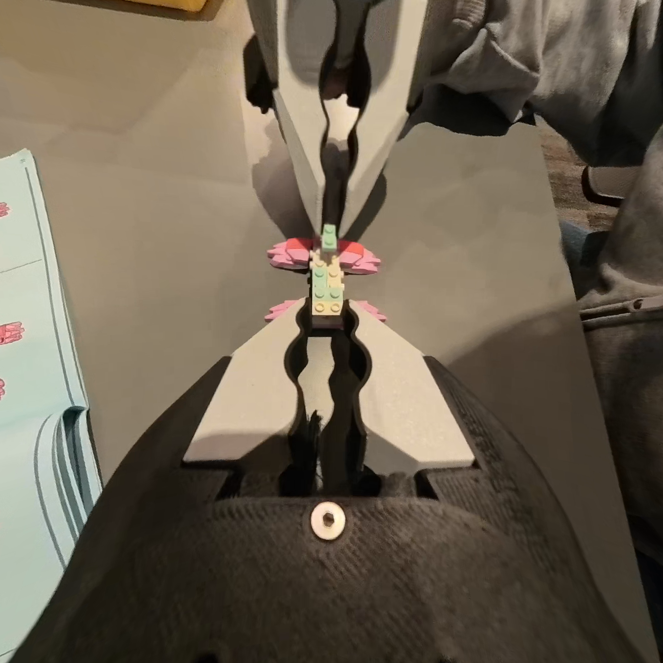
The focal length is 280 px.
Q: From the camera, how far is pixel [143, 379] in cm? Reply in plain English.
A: Close to 15 centimetres.
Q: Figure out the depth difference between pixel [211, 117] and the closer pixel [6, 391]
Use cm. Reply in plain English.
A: It's 8 centimetres farther away.
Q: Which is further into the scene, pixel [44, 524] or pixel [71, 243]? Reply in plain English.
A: Pixel [71, 243] sits farther back.
